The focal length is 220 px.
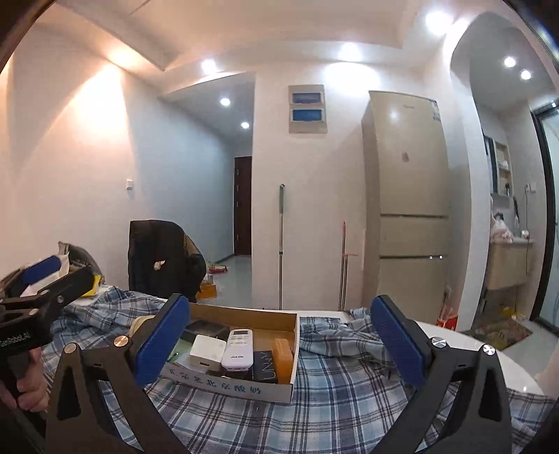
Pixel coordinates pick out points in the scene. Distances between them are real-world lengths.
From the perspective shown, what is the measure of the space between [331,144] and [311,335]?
1.616 m

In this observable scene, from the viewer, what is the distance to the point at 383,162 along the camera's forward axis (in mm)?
1118

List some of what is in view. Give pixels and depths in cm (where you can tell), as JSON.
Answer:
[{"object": "orange block", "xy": [283, 354], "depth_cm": 25.8}, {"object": "white table", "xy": [472, 342]}, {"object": "black UNNY box", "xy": [266, 367], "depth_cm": 25.4}, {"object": "plaid cloth", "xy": [332, 395], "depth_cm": 21.3}, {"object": "shallow cardboard box", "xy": [241, 384], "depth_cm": 20.3}, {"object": "white adapter block", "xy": [207, 351], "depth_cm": 25.0}]

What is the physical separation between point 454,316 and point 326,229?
125.8cm

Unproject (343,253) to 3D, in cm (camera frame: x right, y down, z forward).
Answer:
(45.0, 14.3, 144.5)

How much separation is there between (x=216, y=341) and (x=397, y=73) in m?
2.422

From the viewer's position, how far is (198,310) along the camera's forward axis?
0.398m

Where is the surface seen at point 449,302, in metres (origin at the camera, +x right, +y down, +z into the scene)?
(1.364, 0.556, 1.238)

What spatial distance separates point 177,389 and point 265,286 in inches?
64.14

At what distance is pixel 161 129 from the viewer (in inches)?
84.33

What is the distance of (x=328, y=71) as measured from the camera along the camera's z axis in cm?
155.9

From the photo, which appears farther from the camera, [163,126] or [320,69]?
[163,126]

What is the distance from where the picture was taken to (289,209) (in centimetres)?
173.6

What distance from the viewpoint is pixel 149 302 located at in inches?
15.67

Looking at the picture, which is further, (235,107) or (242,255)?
(242,255)

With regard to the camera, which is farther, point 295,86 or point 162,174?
point 162,174

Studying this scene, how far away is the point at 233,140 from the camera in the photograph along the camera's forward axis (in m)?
4.179

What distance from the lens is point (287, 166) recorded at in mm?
1718
